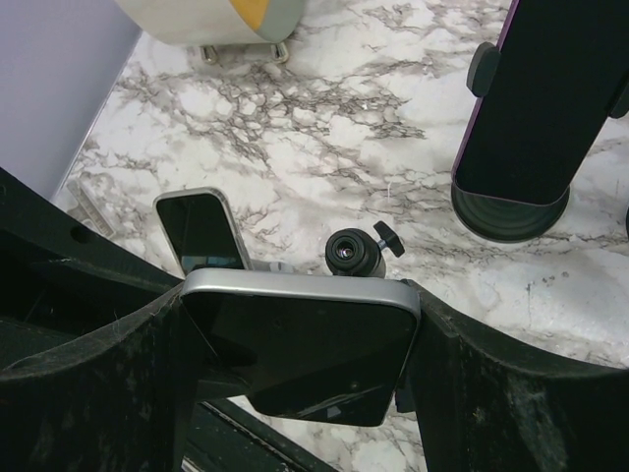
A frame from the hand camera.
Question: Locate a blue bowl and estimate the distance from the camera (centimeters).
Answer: Not visible

Question: Is there a purple-cased phone in this image? Yes or no?
Answer: Yes

Question: Range to the surface at column 388, row 77, in centimeters?
Answer: Roughly 49 cm

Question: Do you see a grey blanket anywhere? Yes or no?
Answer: No

